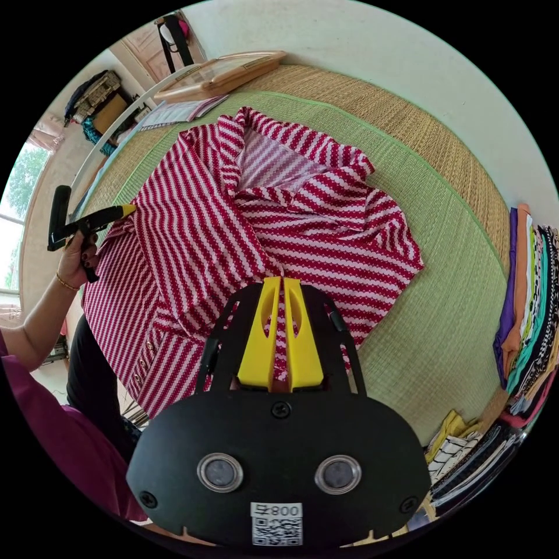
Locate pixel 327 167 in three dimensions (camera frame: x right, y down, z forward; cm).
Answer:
(6.8, -17.3, 20.1)

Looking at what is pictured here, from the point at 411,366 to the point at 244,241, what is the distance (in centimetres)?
30.8

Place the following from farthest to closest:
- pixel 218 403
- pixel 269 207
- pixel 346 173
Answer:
pixel 269 207
pixel 346 173
pixel 218 403

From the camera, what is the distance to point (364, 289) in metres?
0.192

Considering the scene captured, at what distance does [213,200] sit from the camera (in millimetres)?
215

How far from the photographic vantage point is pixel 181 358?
22.0 cm

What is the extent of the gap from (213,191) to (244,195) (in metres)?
0.055

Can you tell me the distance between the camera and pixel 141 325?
229 millimetres

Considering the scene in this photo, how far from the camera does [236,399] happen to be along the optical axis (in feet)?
0.152

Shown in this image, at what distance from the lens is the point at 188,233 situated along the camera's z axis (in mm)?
211

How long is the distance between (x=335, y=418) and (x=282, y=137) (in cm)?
32.2

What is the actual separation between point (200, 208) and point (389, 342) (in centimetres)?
34.3

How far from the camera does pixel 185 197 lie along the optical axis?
22.6 cm

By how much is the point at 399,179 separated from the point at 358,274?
0.591 ft

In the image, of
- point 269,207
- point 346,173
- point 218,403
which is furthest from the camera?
point 269,207

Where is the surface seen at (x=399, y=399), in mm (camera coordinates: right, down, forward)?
(190, 186, 181)

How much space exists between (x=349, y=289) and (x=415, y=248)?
12.0 cm

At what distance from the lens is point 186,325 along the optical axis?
0.669 ft

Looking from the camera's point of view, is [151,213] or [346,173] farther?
[151,213]

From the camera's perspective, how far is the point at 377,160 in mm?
193

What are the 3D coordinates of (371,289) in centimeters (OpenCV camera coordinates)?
(11.4, 0.7, 18.9)

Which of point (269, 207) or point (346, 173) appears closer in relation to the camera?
point (346, 173)
